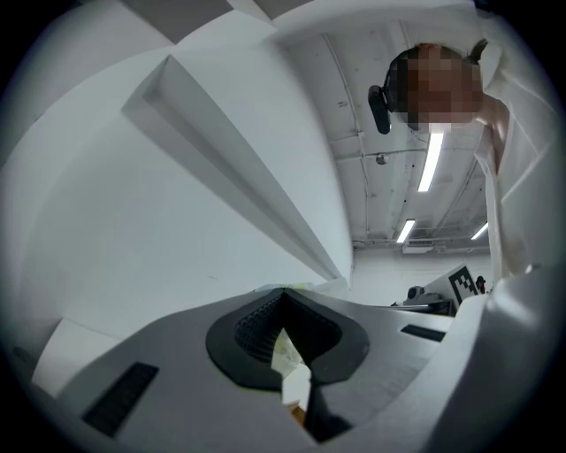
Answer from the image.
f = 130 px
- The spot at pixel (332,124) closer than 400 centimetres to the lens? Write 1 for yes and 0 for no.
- 1
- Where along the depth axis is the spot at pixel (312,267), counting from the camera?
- Around 133.2 centimetres.
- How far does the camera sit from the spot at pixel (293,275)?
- 98.2 centimetres or so.
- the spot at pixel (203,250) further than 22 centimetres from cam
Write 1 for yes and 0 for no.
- 1
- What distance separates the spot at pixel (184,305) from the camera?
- 34.6 centimetres or so.
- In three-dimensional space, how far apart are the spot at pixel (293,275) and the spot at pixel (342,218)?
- Close to 170.9 centimetres.
